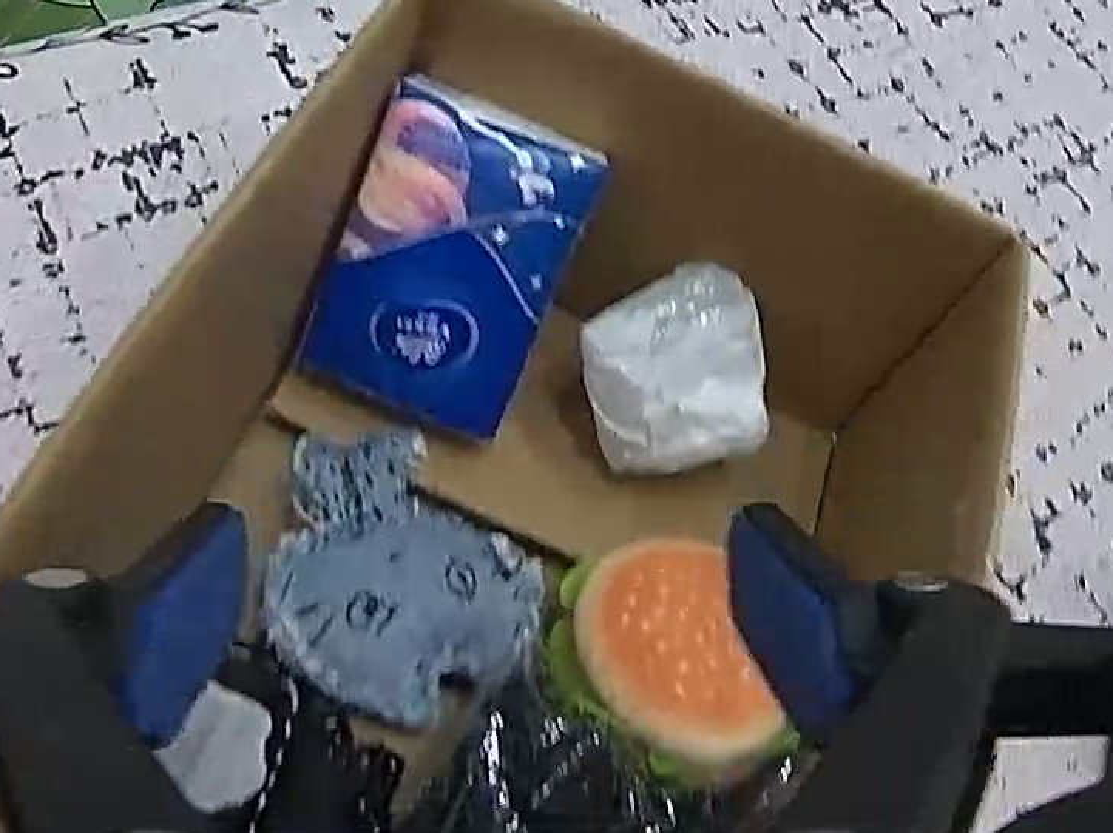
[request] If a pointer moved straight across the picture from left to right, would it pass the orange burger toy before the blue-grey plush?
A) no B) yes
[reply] A) no
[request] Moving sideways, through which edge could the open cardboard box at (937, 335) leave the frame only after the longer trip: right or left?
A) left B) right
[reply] A) left
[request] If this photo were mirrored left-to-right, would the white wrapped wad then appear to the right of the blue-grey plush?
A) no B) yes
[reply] A) no
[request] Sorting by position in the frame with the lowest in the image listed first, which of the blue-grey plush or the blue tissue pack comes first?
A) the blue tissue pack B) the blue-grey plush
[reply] B) the blue-grey plush
